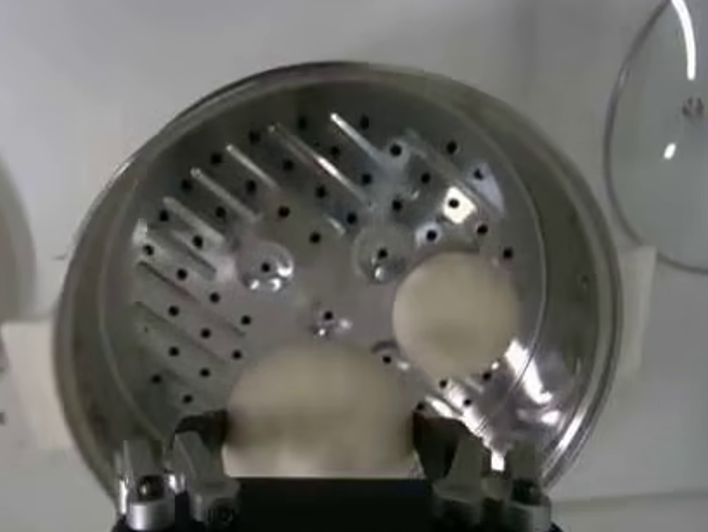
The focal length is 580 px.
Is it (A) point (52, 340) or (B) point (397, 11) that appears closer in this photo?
(A) point (52, 340)

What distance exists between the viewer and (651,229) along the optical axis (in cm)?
55.3

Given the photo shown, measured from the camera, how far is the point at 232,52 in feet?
1.459

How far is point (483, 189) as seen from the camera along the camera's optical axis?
1.149 ft

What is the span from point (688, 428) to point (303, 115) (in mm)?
574

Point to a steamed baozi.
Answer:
(321,425)

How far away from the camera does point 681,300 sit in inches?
23.51

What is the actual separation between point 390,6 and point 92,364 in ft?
1.134

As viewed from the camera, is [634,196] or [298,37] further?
[634,196]

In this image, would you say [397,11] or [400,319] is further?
[397,11]

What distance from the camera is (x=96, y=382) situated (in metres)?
0.310

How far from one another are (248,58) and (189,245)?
0.190 metres

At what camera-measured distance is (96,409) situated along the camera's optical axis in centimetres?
30.2

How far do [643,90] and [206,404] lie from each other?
0.438 metres

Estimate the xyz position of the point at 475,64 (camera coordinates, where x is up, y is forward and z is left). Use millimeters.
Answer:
(163, 487, -96)

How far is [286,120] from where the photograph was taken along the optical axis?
31.7cm

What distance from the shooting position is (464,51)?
482mm

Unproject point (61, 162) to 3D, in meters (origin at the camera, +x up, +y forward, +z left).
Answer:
(0.084, 0.440, 0.235)
